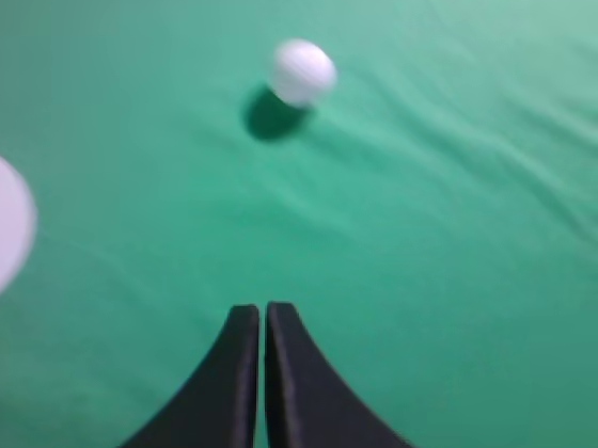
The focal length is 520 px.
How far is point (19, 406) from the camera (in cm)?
25.9
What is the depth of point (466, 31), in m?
0.361
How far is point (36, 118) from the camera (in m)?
0.320
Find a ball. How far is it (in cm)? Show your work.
Position in the image: (304, 74)
Opposite edges: (277, 96), (322, 50)
Apparent span = √((322 - 277)² + (96 - 50)²) = 64 px
Real span ≈ 3.9 cm
Distance from the camera = focal length × real span / apparent span = 520 × 3.9 / 64 = 31.7 cm
